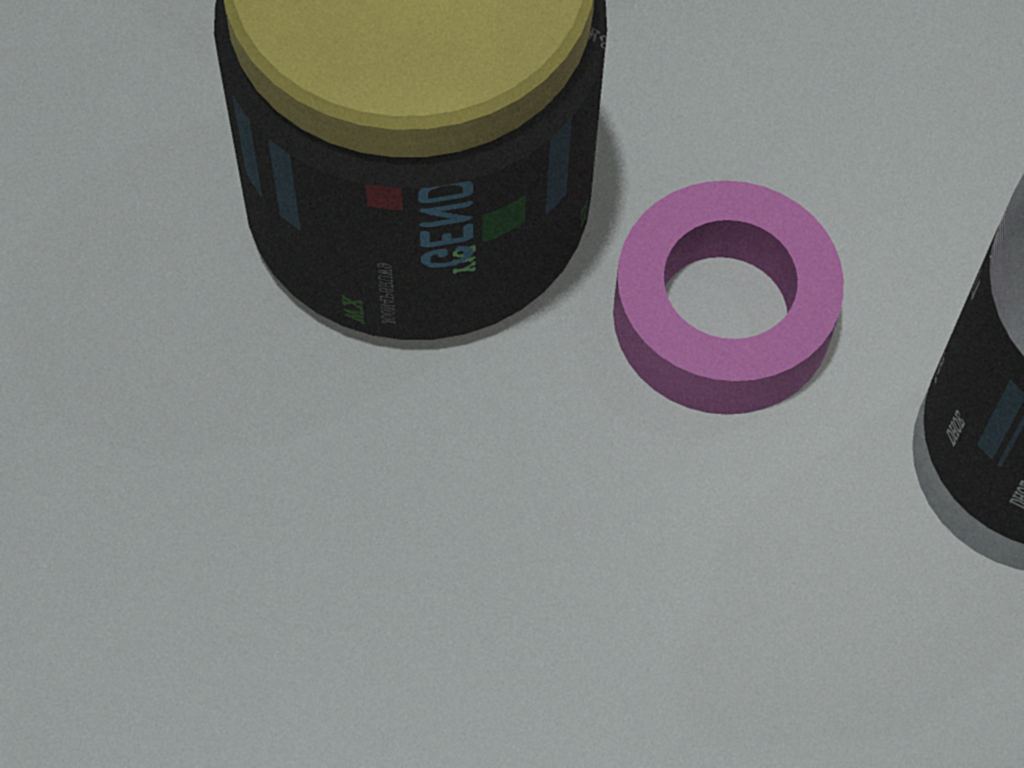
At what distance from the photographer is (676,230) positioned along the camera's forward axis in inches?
21.26

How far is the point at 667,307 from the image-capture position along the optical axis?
531 millimetres

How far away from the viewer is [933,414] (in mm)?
513

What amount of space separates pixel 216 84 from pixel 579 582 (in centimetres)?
16.4

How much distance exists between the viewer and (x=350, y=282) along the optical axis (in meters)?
0.52

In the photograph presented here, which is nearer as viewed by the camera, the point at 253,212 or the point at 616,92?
the point at 253,212

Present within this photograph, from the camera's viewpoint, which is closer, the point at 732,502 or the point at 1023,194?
the point at 1023,194

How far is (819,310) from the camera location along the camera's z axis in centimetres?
53.2

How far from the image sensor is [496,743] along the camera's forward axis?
0.51 m

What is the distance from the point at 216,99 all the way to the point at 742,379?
157 millimetres

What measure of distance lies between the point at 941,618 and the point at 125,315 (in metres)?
0.21

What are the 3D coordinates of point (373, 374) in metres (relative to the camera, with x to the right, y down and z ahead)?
(-0.034, -0.002, 0.544)

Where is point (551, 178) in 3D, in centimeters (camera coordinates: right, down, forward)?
(0.9, -4.6, 49.8)

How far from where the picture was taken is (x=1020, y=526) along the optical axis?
0.50 meters

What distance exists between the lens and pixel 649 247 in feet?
1.76

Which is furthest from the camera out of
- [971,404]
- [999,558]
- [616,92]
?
[616,92]

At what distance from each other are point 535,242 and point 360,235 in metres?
0.04

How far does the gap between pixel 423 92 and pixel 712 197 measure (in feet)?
0.35

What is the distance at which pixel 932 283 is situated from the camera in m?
0.56

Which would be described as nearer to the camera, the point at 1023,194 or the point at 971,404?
the point at 1023,194

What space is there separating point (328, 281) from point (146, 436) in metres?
0.06

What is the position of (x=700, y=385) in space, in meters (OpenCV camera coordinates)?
(0.044, 0.000, 0.528)

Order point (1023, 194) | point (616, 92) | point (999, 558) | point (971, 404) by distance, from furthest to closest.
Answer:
point (616, 92) → point (999, 558) → point (971, 404) → point (1023, 194)
